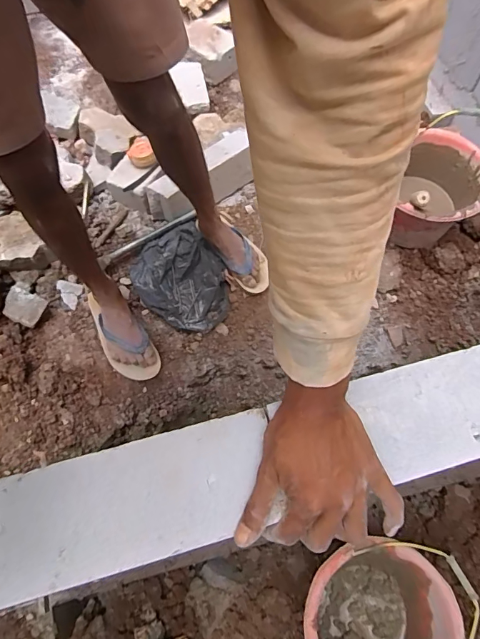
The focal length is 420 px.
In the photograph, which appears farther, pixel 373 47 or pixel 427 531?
pixel 427 531

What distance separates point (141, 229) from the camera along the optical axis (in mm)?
1157

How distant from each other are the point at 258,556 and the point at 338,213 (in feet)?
3.258

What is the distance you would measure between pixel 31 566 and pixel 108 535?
62 mm

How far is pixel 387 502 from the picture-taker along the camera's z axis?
355 mm

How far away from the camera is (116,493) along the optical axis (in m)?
0.366

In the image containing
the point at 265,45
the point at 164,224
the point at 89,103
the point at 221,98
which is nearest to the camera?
the point at 265,45

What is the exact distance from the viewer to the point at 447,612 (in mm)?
823

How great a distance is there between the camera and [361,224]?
261 millimetres

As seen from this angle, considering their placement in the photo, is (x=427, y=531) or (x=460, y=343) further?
(x=460, y=343)

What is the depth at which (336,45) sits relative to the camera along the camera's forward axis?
0.200m

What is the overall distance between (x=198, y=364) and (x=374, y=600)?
66.5 centimetres

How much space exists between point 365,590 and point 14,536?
877 millimetres

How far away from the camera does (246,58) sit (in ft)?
0.726

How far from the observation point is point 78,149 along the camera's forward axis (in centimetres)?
127.0

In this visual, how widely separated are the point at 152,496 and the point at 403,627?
87.1 centimetres

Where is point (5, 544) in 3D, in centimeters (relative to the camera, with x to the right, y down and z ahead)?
(-19.4, 18.6, 34.7)

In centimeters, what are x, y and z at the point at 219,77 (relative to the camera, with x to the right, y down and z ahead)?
(-7.1, -84.9, 147.4)

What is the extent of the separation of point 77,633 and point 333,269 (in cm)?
111.2

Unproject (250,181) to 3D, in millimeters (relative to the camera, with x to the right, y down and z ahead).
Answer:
(30, -405, 1234)

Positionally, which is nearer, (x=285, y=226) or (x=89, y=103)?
(x=285, y=226)

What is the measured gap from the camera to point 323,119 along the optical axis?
230 mm

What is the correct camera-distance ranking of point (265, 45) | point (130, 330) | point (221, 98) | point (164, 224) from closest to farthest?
point (265, 45), point (130, 330), point (164, 224), point (221, 98)
